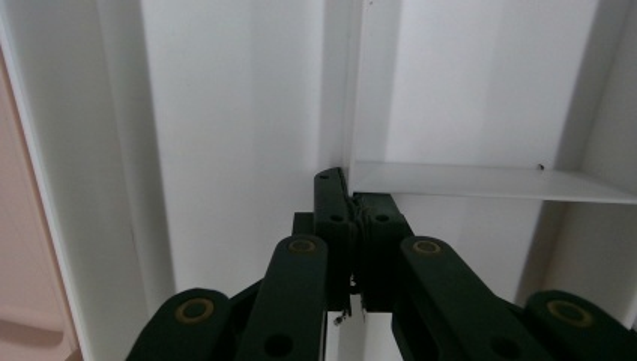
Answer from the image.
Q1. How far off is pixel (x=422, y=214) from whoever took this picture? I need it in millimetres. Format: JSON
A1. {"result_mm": 103}

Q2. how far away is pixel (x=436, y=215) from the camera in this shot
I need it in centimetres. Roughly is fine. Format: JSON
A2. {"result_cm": 10}

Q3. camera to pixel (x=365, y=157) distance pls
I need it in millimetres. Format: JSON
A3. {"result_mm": 110}

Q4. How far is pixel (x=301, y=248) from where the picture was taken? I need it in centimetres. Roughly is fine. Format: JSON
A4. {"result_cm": 7}

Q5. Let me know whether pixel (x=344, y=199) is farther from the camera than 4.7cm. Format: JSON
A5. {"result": true}

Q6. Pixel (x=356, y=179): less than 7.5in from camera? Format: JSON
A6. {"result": true}

